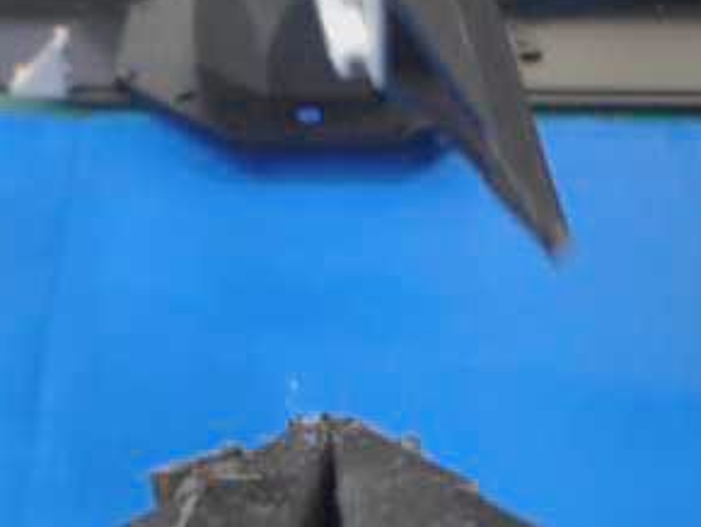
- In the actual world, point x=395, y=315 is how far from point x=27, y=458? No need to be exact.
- 0.17 m.
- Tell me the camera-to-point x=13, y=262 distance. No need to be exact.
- 0.68 m.
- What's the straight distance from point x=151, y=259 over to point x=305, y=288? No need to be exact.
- 0.07 m.
